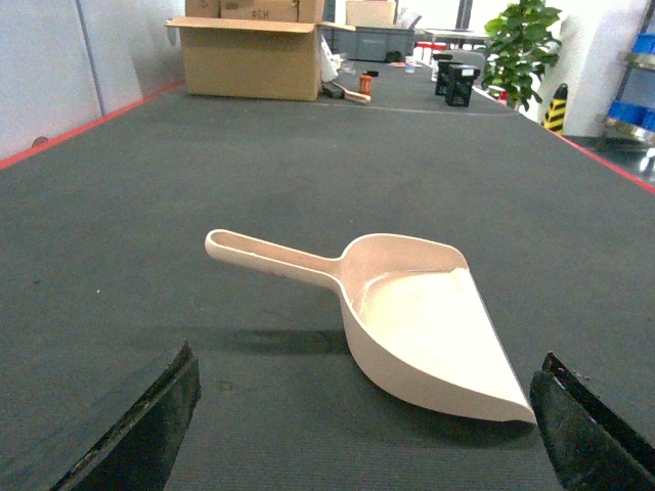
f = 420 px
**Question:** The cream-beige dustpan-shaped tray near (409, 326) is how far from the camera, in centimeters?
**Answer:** It's roughly 41.9 cm from the lens.

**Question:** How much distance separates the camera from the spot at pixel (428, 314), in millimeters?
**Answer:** Looks like 437 mm.

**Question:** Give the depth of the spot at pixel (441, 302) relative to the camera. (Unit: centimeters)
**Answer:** Looks like 45.5 cm.

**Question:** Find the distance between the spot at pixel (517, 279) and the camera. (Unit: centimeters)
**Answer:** Its depth is about 51.1 cm.

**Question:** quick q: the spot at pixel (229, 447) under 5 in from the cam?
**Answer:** no

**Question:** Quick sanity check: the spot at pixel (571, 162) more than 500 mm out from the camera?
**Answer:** yes

